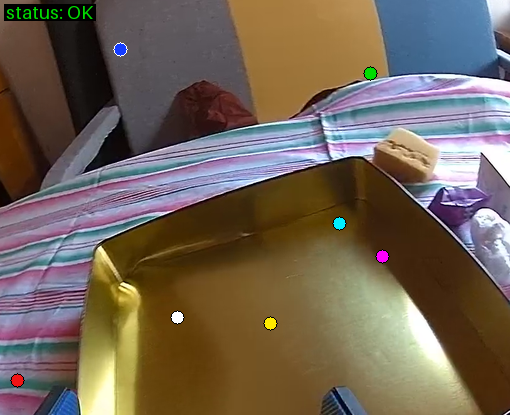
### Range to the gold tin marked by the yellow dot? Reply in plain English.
Along the camera's viewing axis, the gold tin marked by the yellow dot is 29.6 centimetres out.

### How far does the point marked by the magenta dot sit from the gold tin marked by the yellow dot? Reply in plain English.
The point marked by the magenta dot lies at a distance from the gold tin marked by the yellow dot of about 12.0 centimetres.

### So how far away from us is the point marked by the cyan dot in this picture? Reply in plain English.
In this image, the depth of the point marked by the cyan dot is roughly 38.3 centimetres.

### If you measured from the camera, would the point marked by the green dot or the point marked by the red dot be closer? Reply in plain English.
From the camera's viewpoint, the closer of the point marked by the green dot and the point marked by the red dot is the point marked by the red dot.

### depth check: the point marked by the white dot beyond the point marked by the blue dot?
No

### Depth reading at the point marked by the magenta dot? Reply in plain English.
The point marked by the magenta dot sits 33.3 centimetres from the camera.

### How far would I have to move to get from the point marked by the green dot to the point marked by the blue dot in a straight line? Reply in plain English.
Taking depth into account, the point marked by the green dot and the point marked by the blue dot are 68.9 centimetres apart.

